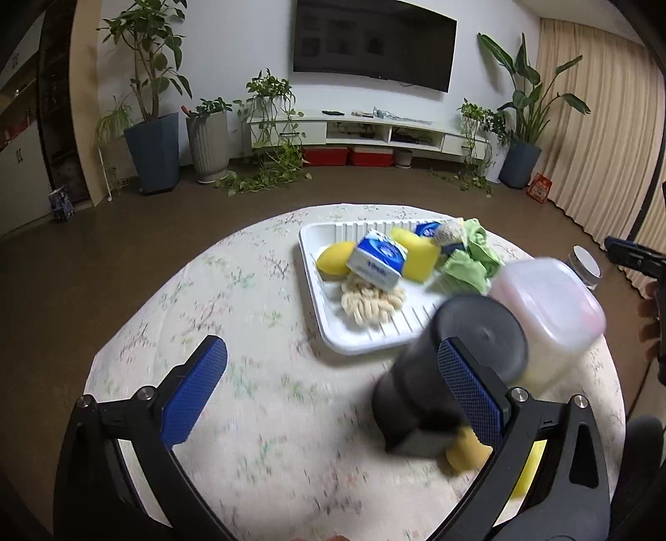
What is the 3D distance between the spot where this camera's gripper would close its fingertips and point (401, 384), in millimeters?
65

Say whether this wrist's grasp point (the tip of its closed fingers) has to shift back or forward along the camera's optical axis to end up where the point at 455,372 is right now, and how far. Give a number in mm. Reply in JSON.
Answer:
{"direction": "back", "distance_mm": 42}

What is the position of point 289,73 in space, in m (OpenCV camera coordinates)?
(-0.305, -1.420, 1.497)

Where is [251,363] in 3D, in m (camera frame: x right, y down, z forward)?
(-0.072, 0.089, 0.216)

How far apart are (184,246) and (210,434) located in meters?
1.14

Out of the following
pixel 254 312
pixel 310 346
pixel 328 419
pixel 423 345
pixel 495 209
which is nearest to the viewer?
pixel 423 345

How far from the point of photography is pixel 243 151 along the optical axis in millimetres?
1639

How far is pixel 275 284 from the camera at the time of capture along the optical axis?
295 mm

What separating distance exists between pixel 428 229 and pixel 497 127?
2348 mm

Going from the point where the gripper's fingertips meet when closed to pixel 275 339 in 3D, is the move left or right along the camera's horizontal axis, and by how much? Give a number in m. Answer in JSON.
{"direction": "left", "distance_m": 0.054}

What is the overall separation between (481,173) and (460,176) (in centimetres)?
26.3

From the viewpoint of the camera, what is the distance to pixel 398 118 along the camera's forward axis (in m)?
1.78

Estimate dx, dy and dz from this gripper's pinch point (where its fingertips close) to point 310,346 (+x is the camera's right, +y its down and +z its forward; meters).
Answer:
(-0.019, 0.042, 0.105)

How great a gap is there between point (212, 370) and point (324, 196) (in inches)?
58.42

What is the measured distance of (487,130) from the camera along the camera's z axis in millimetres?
1810

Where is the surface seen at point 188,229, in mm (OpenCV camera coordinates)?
(-747, -190, 1193)

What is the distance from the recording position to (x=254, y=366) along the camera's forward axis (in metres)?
0.21

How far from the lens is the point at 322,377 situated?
0.695 ft

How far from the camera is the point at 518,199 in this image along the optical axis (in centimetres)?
191.4

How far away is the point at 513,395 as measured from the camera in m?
0.06

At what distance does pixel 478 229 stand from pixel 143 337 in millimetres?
454

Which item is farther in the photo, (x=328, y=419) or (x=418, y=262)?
(x=418, y=262)

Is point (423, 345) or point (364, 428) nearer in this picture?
point (423, 345)

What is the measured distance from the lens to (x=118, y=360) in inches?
7.41

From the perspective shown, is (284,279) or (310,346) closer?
(310,346)

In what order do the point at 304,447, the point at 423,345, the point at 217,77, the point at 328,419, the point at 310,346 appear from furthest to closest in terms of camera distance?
the point at 217,77 > the point at 310,346 > the point at 328,419 > the point at 304,447 > the point at 423,345

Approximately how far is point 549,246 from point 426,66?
1.72 m
